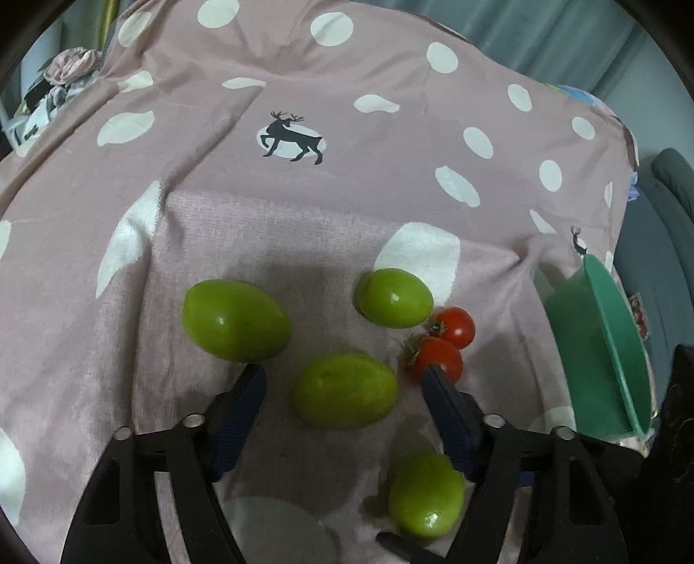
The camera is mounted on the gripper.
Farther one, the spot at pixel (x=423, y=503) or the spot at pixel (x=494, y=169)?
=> the spot at pixel (x=494, y=169)
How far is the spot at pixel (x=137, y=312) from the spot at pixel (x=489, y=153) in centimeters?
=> 52 centimeters
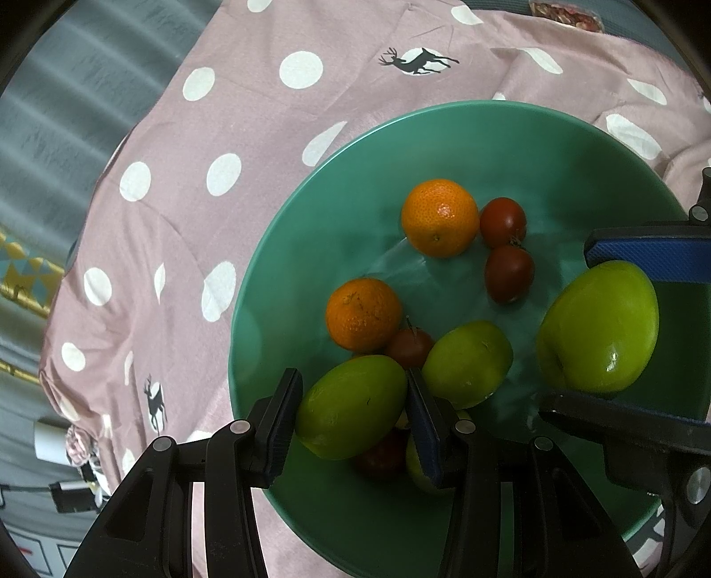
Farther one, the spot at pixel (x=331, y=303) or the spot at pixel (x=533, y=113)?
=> the spot at pixel (x=331, y=303)
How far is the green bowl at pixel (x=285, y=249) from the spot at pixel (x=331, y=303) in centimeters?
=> 4 centimeters
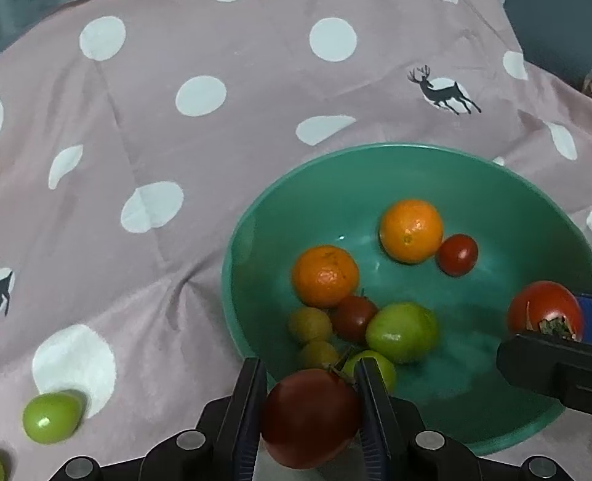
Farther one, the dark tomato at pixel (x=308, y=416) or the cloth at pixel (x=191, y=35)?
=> the cloth
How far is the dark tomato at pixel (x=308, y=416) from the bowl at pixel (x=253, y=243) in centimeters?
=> 14 centimeters
